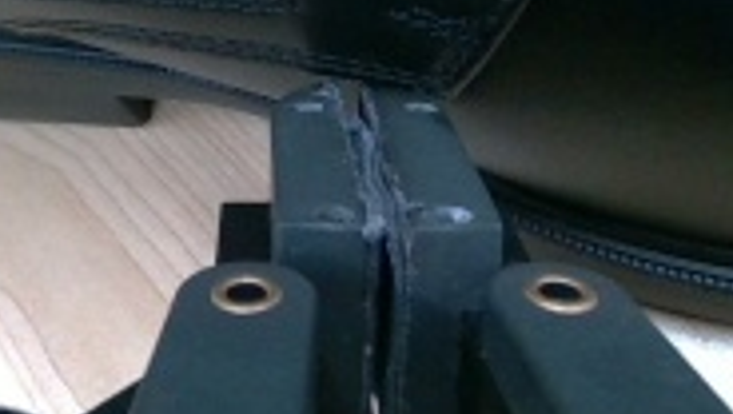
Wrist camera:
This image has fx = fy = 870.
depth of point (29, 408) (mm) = 149
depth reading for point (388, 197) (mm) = 83
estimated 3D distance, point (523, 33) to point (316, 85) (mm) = 25
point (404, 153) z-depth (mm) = 86
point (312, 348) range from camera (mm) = 67
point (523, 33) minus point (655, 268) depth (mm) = -27
